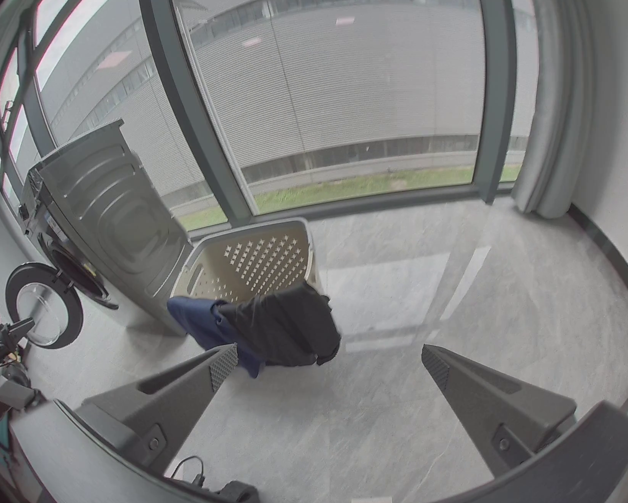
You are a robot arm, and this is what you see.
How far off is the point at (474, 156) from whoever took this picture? 89.4 centimeters
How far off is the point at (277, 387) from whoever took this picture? 55.7 centimeters
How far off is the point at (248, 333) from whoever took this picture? 42.5 centimeters
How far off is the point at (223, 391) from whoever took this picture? 57.0 centimeters
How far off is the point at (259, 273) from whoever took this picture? 71.4 centimeters
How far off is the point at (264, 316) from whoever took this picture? 39.6 centimeters
